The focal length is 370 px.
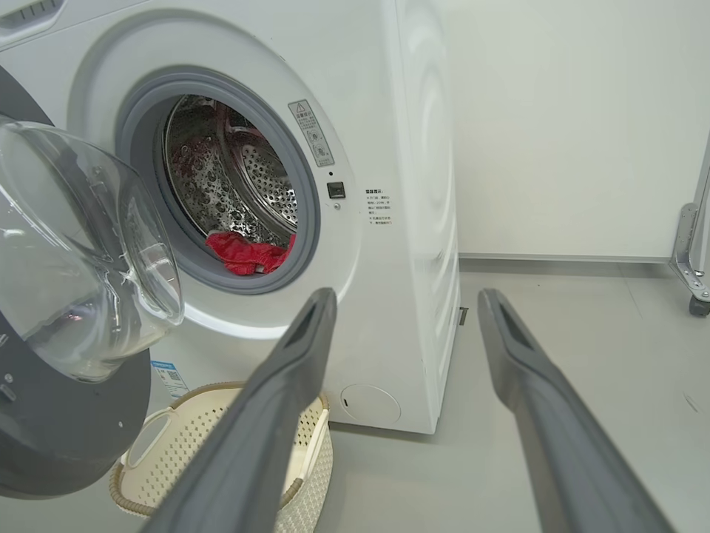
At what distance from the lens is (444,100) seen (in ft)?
2.300

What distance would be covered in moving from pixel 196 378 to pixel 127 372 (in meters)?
0.302

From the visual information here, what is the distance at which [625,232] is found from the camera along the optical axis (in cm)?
87.7

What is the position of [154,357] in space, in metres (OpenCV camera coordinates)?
(-0.398, 0.181, 0.749)

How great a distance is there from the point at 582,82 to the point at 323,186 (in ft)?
2.280

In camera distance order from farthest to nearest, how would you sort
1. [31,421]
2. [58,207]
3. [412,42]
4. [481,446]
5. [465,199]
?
[465,199] > [481,446] > [412,42] > [58,207] > [31,421]

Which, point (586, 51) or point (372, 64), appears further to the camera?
point (586, 51)

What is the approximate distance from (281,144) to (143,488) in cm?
52.0

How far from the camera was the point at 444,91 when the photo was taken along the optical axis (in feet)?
2.296

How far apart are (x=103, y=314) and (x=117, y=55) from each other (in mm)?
349

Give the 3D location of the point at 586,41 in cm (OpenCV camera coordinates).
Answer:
(49.2, -48.2, 74.5)

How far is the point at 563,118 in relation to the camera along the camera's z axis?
0.823 meters

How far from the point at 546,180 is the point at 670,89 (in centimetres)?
30.4

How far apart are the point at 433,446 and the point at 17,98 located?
29.15 inches

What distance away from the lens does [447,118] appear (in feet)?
2.369

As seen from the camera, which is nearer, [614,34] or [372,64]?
[372,64]

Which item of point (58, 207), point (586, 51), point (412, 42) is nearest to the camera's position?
point (58, 207)

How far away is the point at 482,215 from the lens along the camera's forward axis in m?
0.993

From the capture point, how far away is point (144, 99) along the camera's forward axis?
20.43 inches

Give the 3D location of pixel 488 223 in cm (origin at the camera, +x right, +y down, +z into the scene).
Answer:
(37.3, -12.4, 99.6)

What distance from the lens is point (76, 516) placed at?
615 millimetres

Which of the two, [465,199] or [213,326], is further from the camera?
[465,199]

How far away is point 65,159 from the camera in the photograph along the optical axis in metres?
0.395
